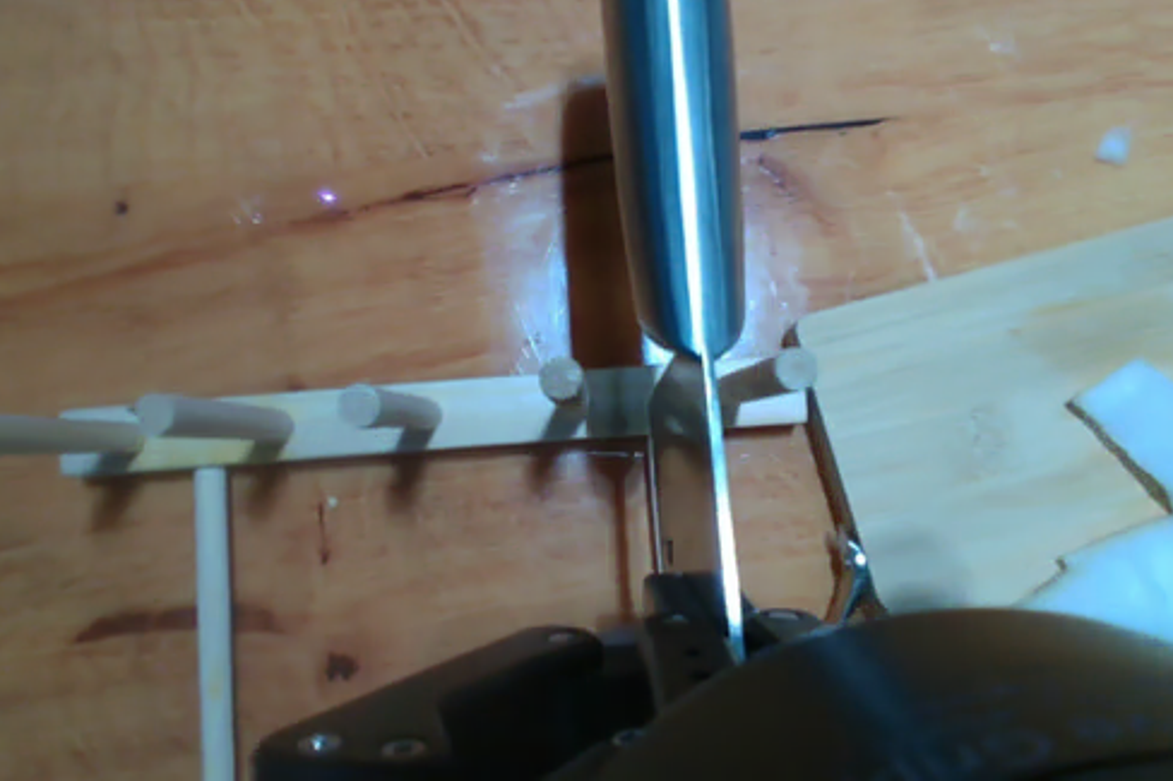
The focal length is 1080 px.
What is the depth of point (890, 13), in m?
0.330
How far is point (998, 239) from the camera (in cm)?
31.9
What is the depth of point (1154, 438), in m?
0.290
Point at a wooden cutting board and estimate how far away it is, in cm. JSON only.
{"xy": [979, 477], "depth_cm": 29.4}
